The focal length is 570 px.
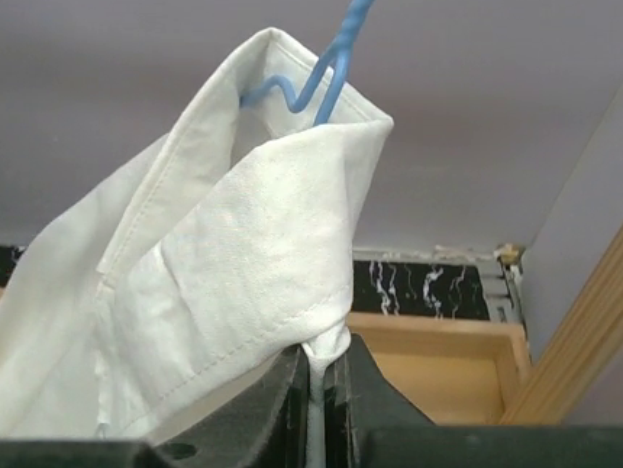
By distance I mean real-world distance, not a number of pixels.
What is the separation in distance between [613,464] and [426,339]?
21.69 inches

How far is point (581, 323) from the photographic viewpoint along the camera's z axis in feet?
1.256

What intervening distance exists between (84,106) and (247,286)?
0.482 metres

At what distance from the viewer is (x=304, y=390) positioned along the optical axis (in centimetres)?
11.3

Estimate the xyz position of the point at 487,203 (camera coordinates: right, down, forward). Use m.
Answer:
(0.202, -0.035, 0.645)

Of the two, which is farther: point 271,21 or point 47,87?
point 47,87

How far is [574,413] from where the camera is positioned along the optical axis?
1.678ft

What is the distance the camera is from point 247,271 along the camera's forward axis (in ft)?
0.442

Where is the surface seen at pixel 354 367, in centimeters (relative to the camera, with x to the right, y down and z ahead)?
(0.9, 2.7, 11.2)

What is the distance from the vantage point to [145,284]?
15.7 centimetres

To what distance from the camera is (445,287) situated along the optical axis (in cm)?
65.1

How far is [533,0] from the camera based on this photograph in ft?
1.592

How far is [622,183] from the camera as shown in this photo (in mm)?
511

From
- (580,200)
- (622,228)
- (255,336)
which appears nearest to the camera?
(255,336)

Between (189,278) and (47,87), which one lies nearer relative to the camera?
(189,278)

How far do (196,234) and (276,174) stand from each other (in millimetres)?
27

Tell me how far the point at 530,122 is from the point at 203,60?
1.059ft

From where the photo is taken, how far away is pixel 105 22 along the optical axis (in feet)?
1.647

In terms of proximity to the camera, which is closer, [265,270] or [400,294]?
[265,270]

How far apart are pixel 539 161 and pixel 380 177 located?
173mm

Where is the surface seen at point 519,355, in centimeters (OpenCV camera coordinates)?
(20.3, 11.8, 53.5)

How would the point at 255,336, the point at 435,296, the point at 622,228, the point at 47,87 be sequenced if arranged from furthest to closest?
the point at 435,296, the point at 47,87, the point at 622,228, the point at 255,336

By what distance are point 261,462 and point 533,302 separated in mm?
641
